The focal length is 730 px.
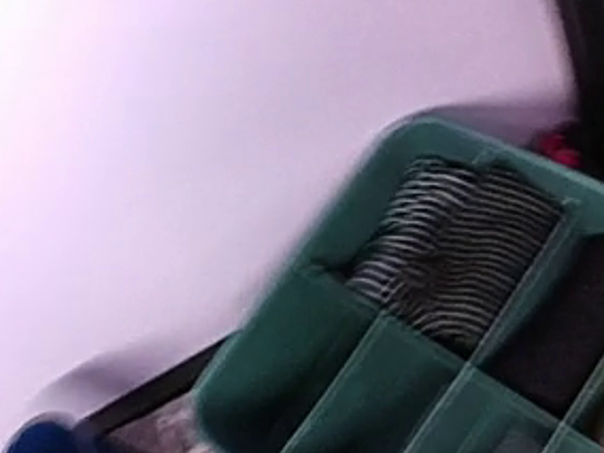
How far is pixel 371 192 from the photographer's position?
0.437 meters

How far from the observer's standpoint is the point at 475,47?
416 millimetres

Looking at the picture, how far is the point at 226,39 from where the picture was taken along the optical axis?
1.181 feet

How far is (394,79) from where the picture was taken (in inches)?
16.34

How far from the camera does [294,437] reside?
38.3 centimetres

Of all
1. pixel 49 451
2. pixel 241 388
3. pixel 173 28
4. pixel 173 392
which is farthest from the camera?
pixel 173 392

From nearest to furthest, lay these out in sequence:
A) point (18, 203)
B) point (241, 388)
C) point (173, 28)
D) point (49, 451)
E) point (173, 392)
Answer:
point (173, 28) < point (18, 203) < point (241, 388) < point (49, 451) < point (173, 392)

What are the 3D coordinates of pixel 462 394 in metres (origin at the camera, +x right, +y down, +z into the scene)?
(0.082, 0.085, 0.358)

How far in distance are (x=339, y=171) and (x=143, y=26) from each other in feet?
0.544

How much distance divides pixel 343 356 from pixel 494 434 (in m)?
0.106

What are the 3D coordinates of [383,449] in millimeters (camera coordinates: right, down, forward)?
(46, 126, 398)

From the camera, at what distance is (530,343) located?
36.2cm

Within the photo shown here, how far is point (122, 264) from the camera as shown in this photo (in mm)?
451

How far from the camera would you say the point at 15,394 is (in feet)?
1.688

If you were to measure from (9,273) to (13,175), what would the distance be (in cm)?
7.9

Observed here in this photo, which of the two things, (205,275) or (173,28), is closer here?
(173,28)

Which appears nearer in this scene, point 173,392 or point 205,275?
point 205,275

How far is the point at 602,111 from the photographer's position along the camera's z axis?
1.502 feet

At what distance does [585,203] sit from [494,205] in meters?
0.054

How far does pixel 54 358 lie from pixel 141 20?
272 millimetres

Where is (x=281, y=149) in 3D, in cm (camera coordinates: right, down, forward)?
(-1.2, -4.5, 42.7)

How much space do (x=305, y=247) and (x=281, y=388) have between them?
0.087m

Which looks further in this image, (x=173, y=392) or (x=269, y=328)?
(x=173, y=392)
